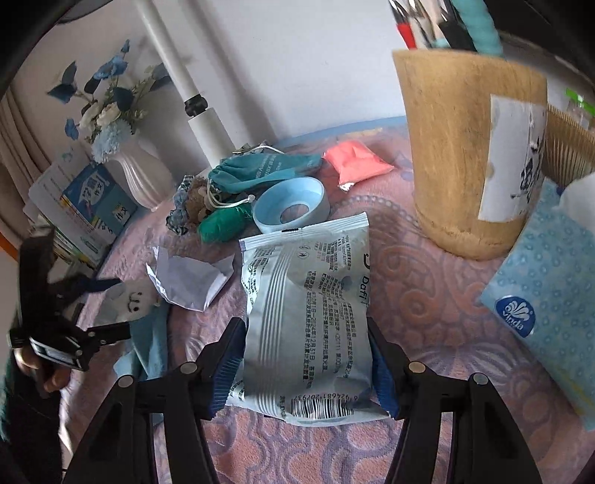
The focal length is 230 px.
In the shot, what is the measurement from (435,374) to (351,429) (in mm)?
58

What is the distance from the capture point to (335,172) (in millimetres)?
230

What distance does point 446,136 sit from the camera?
0.079m

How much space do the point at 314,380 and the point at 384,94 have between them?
393 mm

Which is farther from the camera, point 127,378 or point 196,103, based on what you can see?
point 196,103

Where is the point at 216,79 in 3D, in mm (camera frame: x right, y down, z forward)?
(-143, -308, 280)

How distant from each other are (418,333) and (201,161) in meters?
0.483

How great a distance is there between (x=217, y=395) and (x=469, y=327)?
128 millimetres

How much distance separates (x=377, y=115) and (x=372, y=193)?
23.0 centimetres

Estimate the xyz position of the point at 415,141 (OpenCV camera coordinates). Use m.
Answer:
(0.065, -0.068, 0.106)

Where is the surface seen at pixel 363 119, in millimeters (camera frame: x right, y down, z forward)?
(106, -239, 323)

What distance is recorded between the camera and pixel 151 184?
36.2cm

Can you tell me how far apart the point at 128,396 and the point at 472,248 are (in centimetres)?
18.2

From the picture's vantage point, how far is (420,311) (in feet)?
0.385

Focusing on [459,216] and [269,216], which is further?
[269,216]

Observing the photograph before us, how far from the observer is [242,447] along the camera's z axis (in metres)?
0.101

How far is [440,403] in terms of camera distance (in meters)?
0.051

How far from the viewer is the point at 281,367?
3.32 inches

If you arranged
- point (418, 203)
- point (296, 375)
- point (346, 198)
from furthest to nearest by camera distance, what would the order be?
1. point (346, 198)
2. point (418, 203)
3. point (296, 375)

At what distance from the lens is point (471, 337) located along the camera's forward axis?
3.75 inches

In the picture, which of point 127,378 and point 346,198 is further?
point 346,198

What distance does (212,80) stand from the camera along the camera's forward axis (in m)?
0.280

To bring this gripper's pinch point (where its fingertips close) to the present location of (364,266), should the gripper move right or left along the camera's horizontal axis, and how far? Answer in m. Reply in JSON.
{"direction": "right", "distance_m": 0.034}

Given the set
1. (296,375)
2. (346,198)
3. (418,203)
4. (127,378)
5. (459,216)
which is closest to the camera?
(127,378)

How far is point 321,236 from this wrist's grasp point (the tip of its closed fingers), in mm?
53

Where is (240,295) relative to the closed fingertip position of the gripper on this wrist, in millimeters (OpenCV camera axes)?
(-47, -10, 44)

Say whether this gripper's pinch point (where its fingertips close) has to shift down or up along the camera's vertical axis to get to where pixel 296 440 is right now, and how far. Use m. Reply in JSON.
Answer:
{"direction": "down", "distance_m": 0.060}
